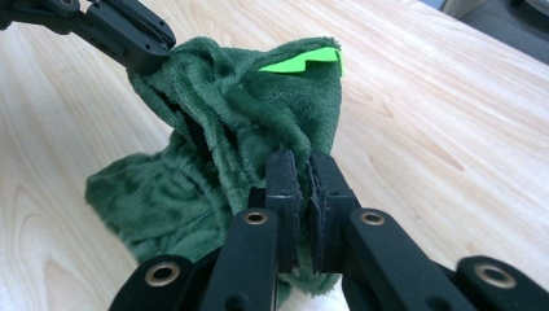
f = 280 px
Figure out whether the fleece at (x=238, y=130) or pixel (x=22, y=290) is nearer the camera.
the fleece at (x=238, y=130)
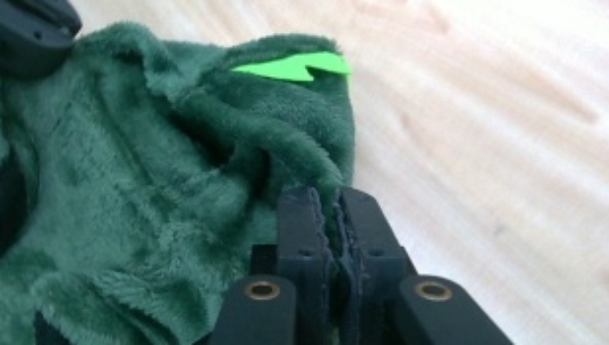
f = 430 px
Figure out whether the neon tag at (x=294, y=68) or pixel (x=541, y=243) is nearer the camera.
the neon tag at (x=294, y=68)
